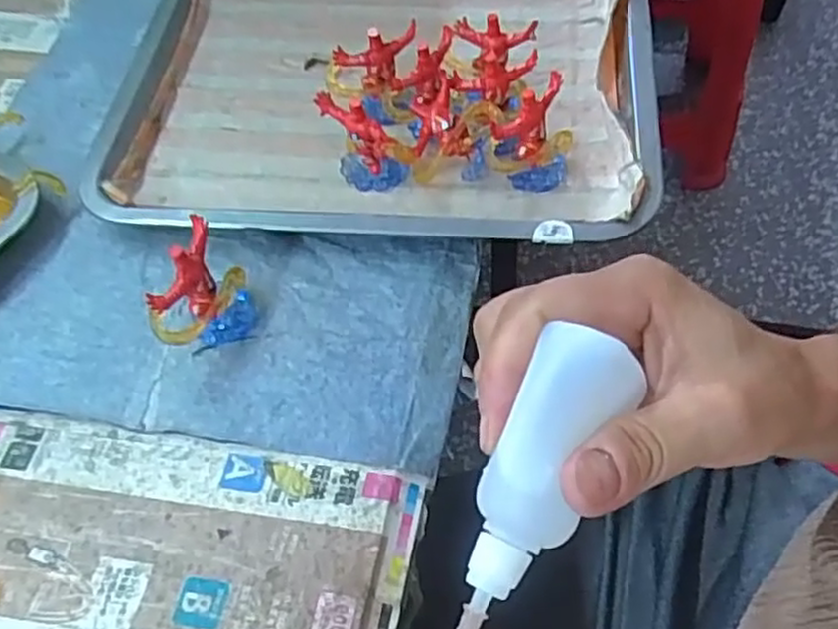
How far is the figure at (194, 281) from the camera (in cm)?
34.9
